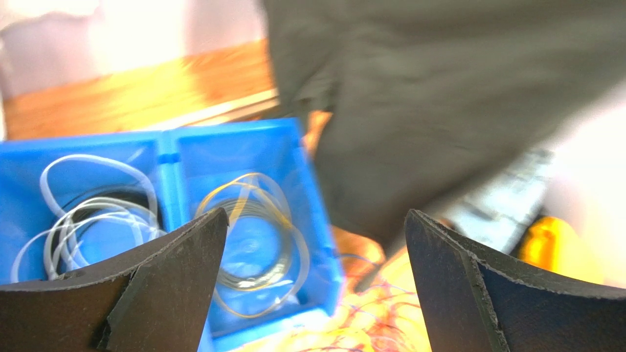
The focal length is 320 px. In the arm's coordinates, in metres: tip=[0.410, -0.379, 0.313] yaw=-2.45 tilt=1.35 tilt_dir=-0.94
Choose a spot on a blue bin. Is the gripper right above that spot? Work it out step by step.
Blue bin: pixel (242, 143)
Where the gripper would land: (254, 294)
Gap right in the picture ≈ -0.038 m
Gap up in the picture ≈ 0.168 m
Picture right, in the arm's axes = (cos(yaw), sin(yaw)) = (cos(-2.45), sin(-2.45)) = (-0.770, -0.638)
Picture up, in the arm's axes = (-sin(yaw), cos(yaw)) = (0.638, -0.770)
Move = gap right × picture right + gap up × picture up = -0.038 × (-0.770, -0.638) + 0.168 × (0.638, -0.770) = (0.136, -0.105) m
New position = tip + move = (0.410, -0.379) + (0.136, -0.105) = (0.546, -0.484) m
Length of the move = √(0.136² + (-0.105)²) = 0.172 m
Lined up (within 0.02 m)? 0.172 ≥ 0.02, so no
